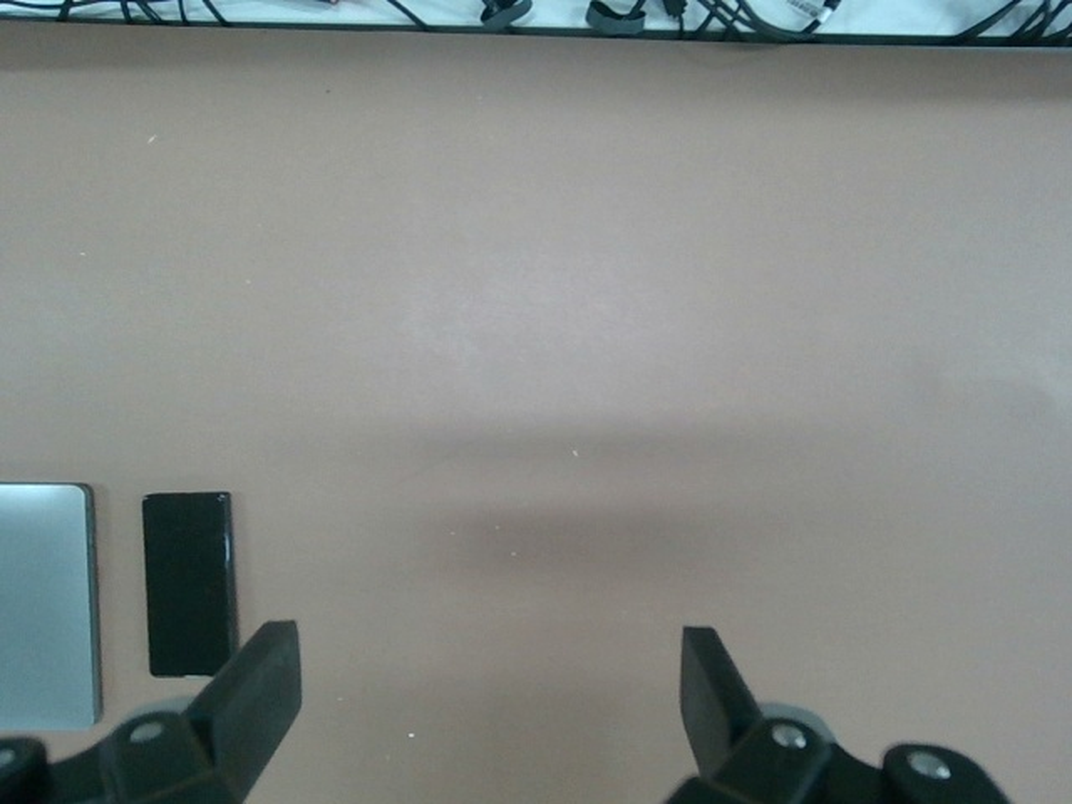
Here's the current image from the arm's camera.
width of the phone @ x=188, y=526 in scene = 7 centimetres
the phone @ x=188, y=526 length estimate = 16 centimetres
